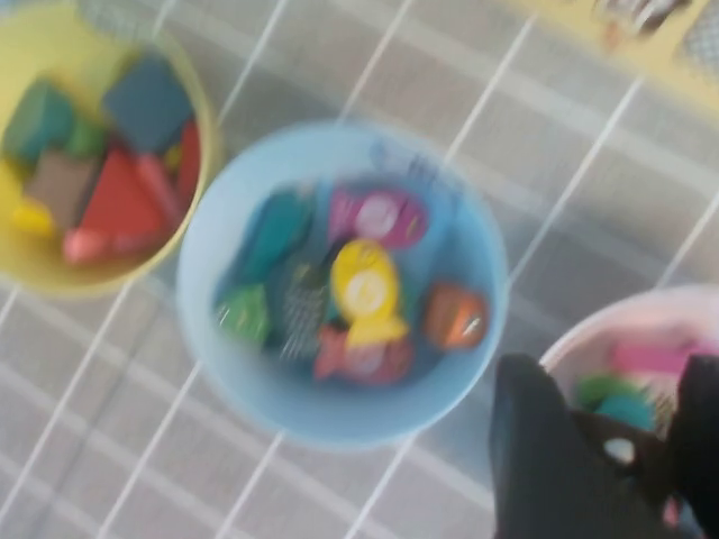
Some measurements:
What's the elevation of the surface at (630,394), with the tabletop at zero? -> 2.1 centimetres.
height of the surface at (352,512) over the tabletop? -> 0.0 centimetres.
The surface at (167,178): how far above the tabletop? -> 2.9 centimetres.
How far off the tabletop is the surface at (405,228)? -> 1.8 centimetres.
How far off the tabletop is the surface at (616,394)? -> 2.3 centimetres.
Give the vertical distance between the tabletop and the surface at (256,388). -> 3.4 centimetres.
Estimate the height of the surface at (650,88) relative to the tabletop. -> 0.0 centimetres.
